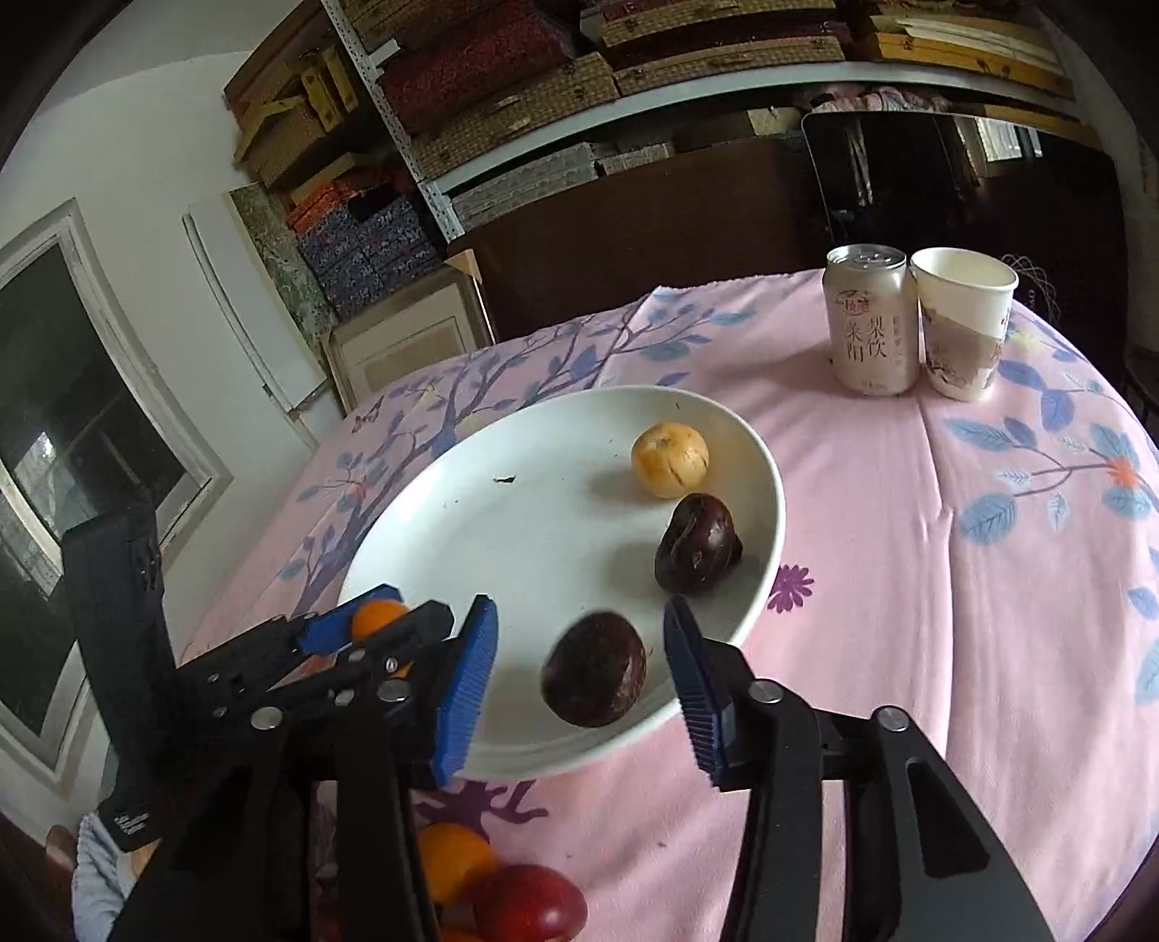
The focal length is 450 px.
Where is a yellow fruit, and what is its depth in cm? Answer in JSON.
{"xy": [668, 459], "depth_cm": 22.2}
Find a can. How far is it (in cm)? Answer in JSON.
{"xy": [870, 321], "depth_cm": 20.9}
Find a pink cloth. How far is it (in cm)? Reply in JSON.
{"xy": [907, 580], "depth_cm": 15.5}
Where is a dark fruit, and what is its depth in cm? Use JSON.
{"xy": [595, 678], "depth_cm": 13.5}
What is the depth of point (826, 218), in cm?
73.3
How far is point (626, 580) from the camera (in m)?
0.21
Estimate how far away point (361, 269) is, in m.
1.20
